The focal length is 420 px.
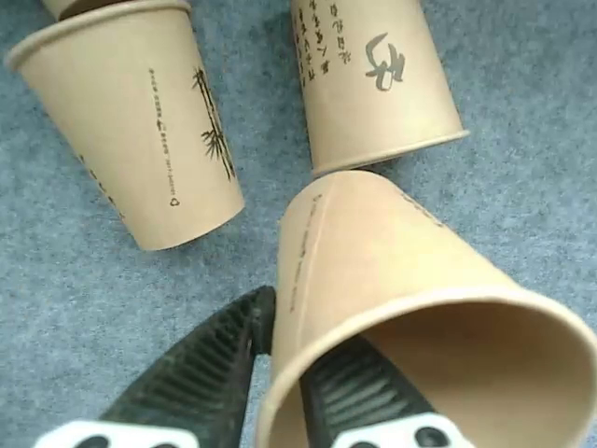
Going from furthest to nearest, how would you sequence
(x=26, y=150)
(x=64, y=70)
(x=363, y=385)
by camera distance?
(x=26, y=150)
(x=64, y=70)
(x=363, y=385)

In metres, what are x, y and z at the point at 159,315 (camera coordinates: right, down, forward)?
(-0.079, 0.055, 0.245)

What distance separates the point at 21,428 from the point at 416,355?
23.6 cm

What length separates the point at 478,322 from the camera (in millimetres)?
126

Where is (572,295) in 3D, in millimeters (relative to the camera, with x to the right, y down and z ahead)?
(178, 48, 273)

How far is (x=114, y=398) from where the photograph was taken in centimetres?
24.9

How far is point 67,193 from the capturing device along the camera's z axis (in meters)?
0.228

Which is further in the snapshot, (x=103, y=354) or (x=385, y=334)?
(x=103, y=354)

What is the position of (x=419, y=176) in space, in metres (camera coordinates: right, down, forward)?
(0.072, -0.025, 0.248)

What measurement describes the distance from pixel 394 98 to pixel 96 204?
164 mm

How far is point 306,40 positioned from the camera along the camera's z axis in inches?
7.34

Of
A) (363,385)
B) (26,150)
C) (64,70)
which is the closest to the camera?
(363,385)

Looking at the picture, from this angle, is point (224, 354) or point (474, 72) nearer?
point (224, 354)

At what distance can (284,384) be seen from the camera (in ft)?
0.272

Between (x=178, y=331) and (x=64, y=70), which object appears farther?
(x=178, y=331)

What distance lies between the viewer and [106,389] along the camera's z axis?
0.247m

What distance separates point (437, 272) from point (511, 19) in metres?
0.226

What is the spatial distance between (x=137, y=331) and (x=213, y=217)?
0.106 m

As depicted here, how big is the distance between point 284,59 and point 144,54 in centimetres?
9.7

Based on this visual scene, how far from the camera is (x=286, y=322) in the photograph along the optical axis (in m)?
0.098

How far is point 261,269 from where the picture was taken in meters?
0.248

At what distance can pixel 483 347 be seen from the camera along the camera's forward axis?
4.94 inches

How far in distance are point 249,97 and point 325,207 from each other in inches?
5.03
